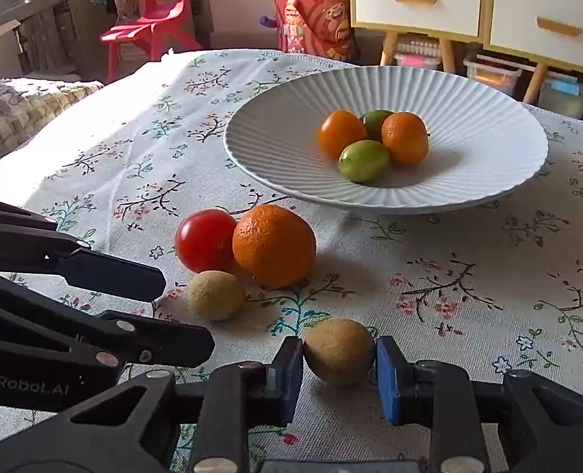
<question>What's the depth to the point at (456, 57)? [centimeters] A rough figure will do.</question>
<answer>~107 centimeters</answer>
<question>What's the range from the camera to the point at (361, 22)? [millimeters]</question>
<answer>~1095 millimeters</answer>
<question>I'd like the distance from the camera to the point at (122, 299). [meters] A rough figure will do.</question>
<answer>~0.22 meters</answer>
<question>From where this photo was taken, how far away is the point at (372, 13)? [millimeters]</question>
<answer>~1058 millimeters</answer>
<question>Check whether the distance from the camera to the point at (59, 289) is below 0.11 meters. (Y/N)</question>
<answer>N</answer>
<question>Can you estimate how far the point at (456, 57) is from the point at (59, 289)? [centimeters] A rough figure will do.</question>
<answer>~119 centimeters</answer>
